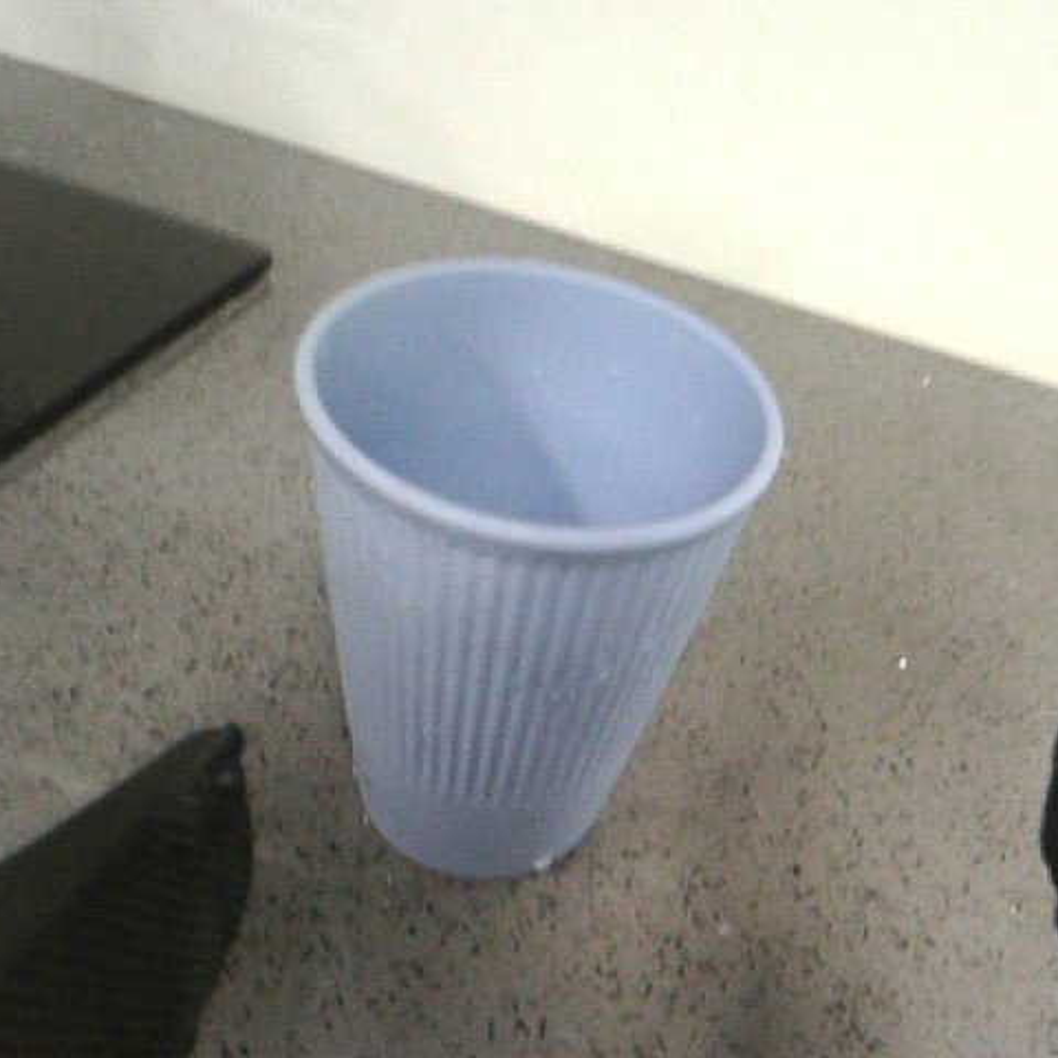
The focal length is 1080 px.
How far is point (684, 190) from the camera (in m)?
0.453
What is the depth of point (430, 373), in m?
0.211
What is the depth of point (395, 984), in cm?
21.1
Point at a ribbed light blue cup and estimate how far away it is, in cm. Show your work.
Position in the image: (547, 450)
Endpoints: (517, 261), (601, 810)
Span in the image = sqrt((601 - 517)**2 + (810 - 261)**2) = 555 px
Real span ~ 11.6 cm
Distance from the camera = focal length * real span / span in the image = 1080 * 11.6 / 555 = 22.6 cm
